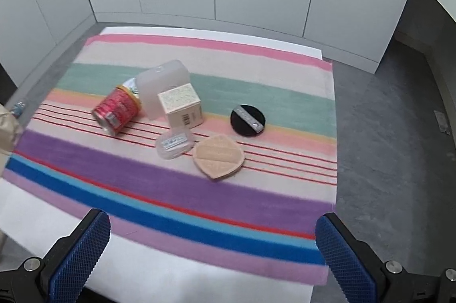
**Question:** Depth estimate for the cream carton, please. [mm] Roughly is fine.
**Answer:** 336

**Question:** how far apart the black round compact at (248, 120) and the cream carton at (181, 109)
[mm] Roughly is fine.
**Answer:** 101

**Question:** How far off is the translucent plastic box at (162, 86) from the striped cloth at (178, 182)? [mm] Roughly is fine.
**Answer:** 139

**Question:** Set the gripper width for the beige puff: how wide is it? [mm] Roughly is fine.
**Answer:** 65

